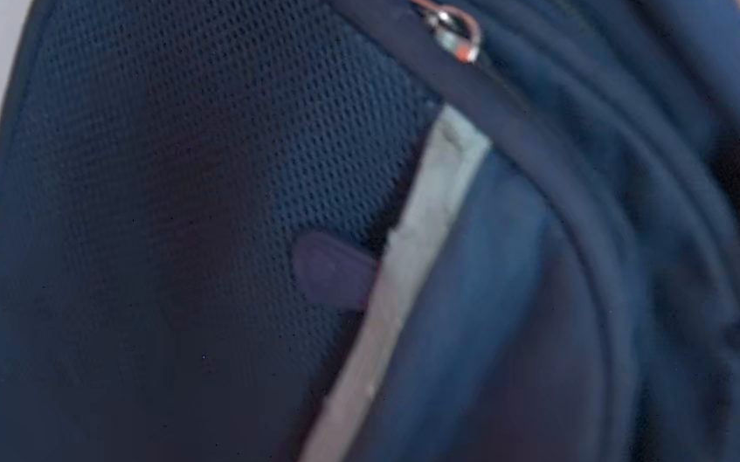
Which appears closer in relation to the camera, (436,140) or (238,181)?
(436,140)

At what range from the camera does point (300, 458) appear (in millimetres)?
125

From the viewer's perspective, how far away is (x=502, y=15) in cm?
10.1

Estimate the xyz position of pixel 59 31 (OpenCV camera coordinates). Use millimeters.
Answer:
(-64, -39, 147)

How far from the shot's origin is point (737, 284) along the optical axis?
0.086 meters

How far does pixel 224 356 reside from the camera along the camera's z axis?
0.446 feet

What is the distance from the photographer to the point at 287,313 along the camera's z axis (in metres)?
0.124

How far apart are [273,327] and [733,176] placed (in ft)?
0.303

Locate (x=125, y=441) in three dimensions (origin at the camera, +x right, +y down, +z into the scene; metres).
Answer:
(-0.058, 0.049, 0.157)

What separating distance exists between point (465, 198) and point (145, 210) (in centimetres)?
8.0

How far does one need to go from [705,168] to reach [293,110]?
75mm

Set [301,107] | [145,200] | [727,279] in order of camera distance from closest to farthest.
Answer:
[727,279] < [301,107] < [145,200]

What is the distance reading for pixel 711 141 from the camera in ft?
0.302

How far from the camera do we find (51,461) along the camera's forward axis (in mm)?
171

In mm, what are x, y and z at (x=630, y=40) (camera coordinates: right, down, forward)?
(45, -31, 97)

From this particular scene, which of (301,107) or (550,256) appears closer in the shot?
(550,256)

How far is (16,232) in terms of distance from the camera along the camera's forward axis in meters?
0.166

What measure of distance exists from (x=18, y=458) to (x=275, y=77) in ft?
0.419

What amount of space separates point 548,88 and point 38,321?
137mm

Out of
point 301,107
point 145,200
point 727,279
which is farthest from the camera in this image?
point 145,200

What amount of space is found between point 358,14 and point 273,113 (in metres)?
0.025

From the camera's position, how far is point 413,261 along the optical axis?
101 mm
